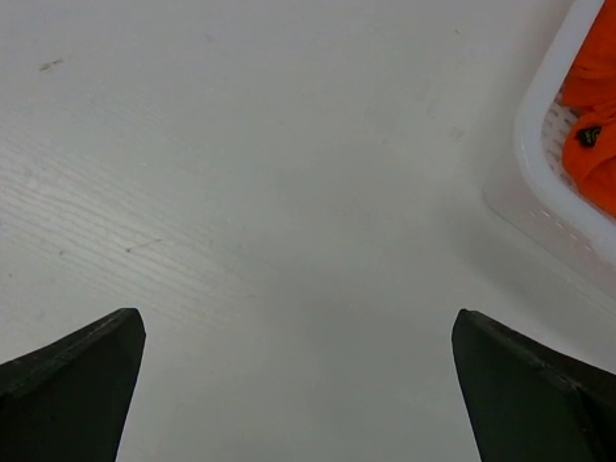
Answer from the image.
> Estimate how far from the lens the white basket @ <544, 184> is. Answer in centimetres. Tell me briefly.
Around 23.5cm.
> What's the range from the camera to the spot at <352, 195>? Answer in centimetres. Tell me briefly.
About 32.5cm from the camera.
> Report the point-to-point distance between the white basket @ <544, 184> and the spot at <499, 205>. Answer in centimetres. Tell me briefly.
About 9.2cm.
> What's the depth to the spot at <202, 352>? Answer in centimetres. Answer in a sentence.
That's 28.7cm.
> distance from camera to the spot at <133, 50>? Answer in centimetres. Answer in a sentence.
Its depth is about 31.3cm.
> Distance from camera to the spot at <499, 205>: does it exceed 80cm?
No
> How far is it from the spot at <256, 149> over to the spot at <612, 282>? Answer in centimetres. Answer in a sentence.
It comes to 24.2cm.
